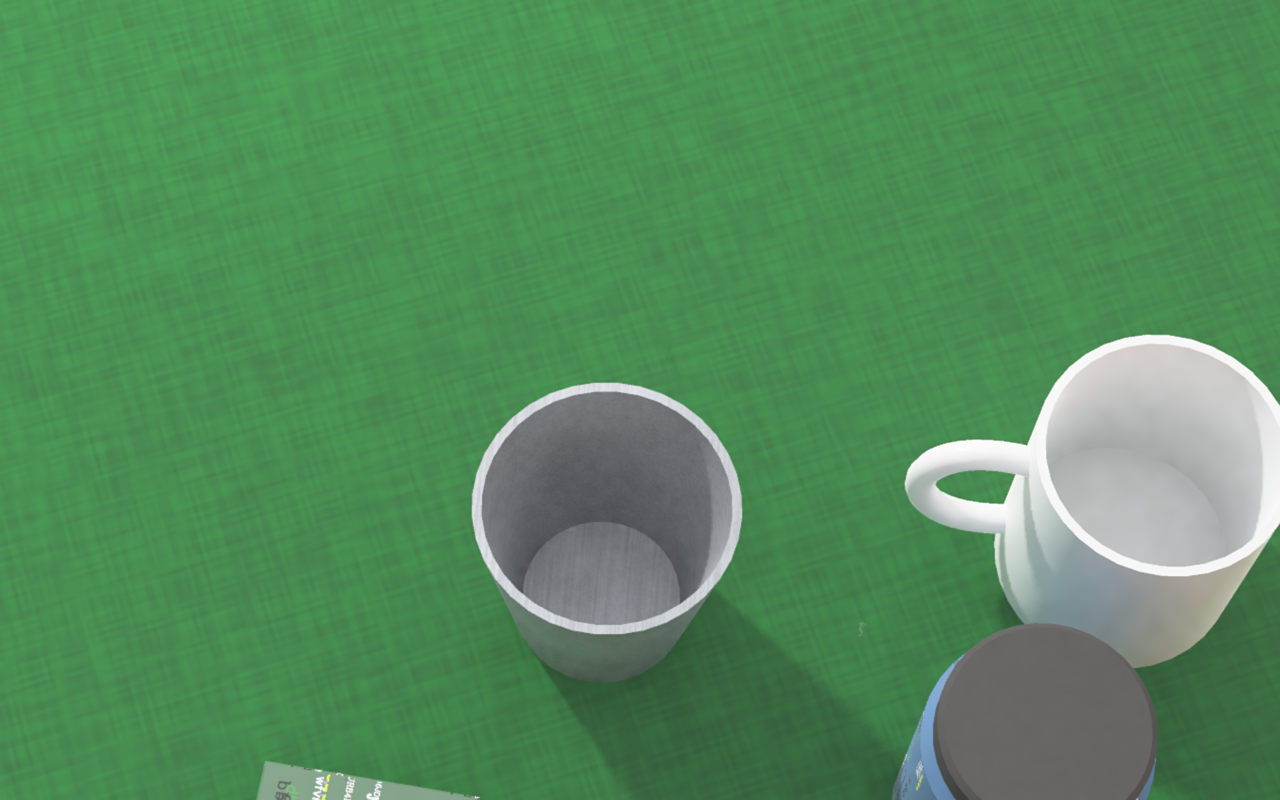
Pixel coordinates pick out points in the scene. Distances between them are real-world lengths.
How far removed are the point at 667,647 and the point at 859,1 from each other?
275 mm

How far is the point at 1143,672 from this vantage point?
3.331 ft

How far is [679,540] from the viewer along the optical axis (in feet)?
3.300

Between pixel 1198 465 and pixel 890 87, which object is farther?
pixel 890 87

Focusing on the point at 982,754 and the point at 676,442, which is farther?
the point at 676,442

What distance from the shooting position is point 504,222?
107.5cm

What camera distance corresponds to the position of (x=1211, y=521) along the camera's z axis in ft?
3.392

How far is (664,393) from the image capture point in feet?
3.446

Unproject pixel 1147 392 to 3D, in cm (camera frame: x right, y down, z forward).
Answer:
(17.0, -0.3, 99.9)

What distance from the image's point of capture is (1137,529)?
3.385 feet

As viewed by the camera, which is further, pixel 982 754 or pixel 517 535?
pixel 517 535

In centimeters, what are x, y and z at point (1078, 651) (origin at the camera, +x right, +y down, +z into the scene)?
(13.3, 7.6, 90.3)

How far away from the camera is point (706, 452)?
95.5cm

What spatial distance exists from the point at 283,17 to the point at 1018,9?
10.82 inches

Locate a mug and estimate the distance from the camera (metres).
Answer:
(1136, 485), 1.038 metres

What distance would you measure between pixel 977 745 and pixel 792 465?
0.178 metres

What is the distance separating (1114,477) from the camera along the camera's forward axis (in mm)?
1039

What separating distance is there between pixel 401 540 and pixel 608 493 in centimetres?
7.5
